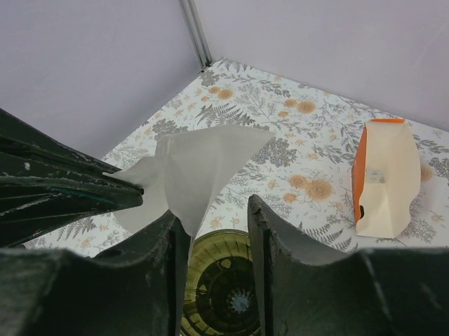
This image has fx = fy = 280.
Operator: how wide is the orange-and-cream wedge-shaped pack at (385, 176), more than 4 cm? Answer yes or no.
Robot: Yes
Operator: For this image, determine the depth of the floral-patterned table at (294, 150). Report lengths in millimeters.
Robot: 569 mm or so.
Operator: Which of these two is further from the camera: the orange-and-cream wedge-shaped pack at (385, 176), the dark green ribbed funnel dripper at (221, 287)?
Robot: I think the orange-and-cream wedge-shaped pack.
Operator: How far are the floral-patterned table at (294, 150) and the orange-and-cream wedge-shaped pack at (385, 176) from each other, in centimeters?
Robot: Around 17.2 cm.
